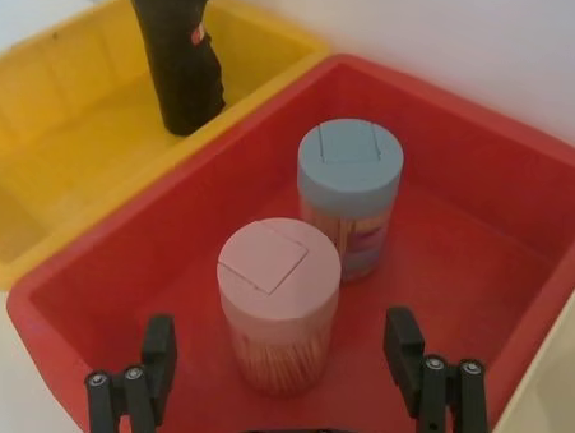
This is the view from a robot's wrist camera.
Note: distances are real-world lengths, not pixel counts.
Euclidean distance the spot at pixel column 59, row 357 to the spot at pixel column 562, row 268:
8in
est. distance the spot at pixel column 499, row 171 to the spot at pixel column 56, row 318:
10in
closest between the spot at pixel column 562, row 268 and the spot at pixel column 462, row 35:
The spot at pixel column 562, row 268
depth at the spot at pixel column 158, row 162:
10in
